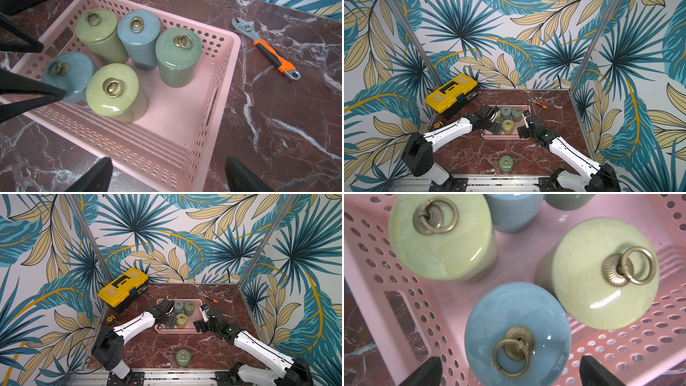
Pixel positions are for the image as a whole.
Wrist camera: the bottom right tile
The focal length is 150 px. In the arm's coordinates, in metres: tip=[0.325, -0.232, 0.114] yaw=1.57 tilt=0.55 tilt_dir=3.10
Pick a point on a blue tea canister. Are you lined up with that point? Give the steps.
Blue tea canister: pixel (518, 339)
Where the gripper would land: (510, 361)
Offset right in the image: about 0.005 m
Offset up in the image: about 0.014 m
Image right, in the arm's axes = (cos(yaw), sin(yaw)) = (cos(1.57), sin(1.57)) = (0.001, 1.000)
Image up, in the arm's axes = (-sin(yaw), cos(yaw)) = (-1.000, 0.001)
Move = offset right * image right + offset up * image up = 0.005 * (0.001, 1.000) + 0.014 * (-1.000, 0.001) = (-0.014, 0.005) m
Target = tip + move = (0.325, -0.232) + (-0.014, 0.005) = (0.311, -0.227) m
Distance to move = sqrt((-0.014)^2 + 0.005^2) = 0.015 m
Lined up (within 0.02 m)? 0.015 < 0.02, so yes
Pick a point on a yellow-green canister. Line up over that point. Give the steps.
Yellow-green canister: pixel (605, 273)
Where the gripper would land: (510, 361)
Offset right in the image: about 0.066 m
Offset up in the image: about 0.054 m
Image right, in the arm's axes = (cos(yaw), sin(yaw)) = (cos(1.57), sin(1.57)) = (0.001, 1.000)
Image up, in the arm's axes = (-sin(yaw), cos(yaw)) = (-1.000, 0.001)
Move = offset right * image right + offset up * image up = 0.066 * (0.001, 1.000) + 0.054 * (-1.000, 0.001) = (-0.054, 0.066) m
Target = tip + move = (0.325, -0.232) + (-0.054, 0.066) = (0.271, -0.166) m
Distance to move = sqrt((-0.054)^2 + 0.066^2) = 0.085 m
Lined up before the move (within 0.02 m)? 0.085 >= 0.02, so no
